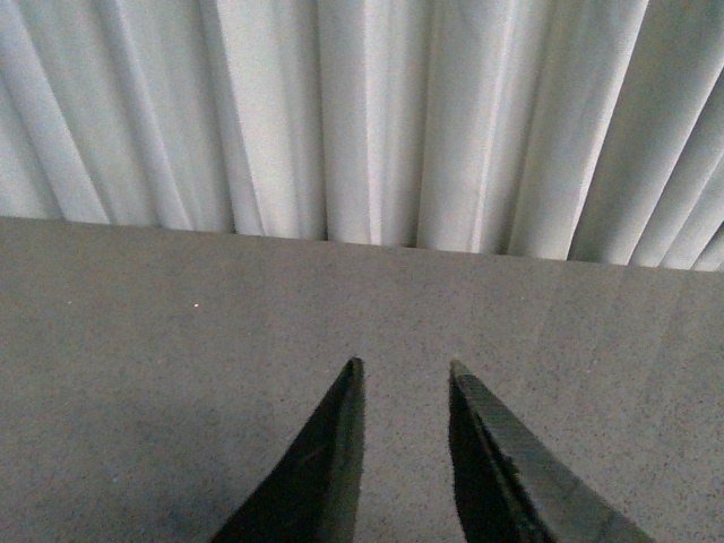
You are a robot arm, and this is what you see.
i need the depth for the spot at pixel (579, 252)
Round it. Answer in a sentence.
In camera coordinates, the spot at pixel (579, 252) has a depth of 64 cm.
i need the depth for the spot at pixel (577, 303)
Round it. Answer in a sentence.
In camera coordinates, the spot at pixel (577, 303) has a depth of 55 cm.
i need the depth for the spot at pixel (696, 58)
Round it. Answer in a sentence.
In camera coordinates, the spot at pixel (696, 58) has a depth of 44 cm.
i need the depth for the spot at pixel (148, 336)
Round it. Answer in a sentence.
In camera coordinates, the spot at pixel (148, 336) has a depth of 49 cm.
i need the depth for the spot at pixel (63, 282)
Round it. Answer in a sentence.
In camera coordinates, the spot at pixel (63, 282) has a depth of 57 cm.
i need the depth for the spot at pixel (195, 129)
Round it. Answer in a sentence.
In camera coordinates, the spot at pixel (195, 129) has a depth of 60 cm.
